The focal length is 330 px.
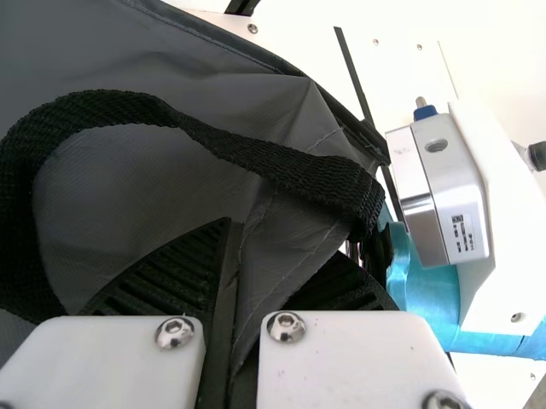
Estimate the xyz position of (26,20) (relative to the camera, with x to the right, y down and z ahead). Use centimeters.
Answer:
(-21.9, -15.9, 29.3)

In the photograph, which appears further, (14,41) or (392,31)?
(392,31)

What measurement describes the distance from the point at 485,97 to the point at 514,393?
530 mm

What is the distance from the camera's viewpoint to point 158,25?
1.146 feet

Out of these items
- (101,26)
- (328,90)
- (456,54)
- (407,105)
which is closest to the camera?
(101,26)

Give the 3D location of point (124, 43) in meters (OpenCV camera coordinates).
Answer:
(-0.149, -0.156, 0.330)

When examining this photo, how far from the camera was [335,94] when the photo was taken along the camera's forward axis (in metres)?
0.492

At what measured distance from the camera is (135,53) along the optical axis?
13.15 inches

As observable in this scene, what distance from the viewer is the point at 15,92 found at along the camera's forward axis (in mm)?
273

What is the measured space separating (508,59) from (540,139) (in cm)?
15.9

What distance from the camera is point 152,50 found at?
34.2 cm

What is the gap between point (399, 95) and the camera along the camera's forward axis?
57.8 centimetres

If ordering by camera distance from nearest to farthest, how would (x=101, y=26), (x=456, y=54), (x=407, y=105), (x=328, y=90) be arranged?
1. (x=101, y=26)
2. (x=328, y=90)
3. (x=407, y=105)
4. (x=456, y=54)

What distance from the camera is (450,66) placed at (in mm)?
690

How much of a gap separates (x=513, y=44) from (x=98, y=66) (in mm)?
686

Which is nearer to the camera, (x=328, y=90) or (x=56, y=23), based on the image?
(x=56, y=23)

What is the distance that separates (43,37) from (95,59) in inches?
1.67

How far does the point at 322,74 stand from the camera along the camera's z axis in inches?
19.14

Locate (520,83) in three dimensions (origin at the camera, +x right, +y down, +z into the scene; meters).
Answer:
(0.450, -0.211, 0.598)

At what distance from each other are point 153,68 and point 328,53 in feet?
0.917

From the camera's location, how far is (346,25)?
0.539 meters

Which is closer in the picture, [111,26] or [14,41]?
[14,41]

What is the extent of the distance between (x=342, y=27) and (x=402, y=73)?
145 millimetres
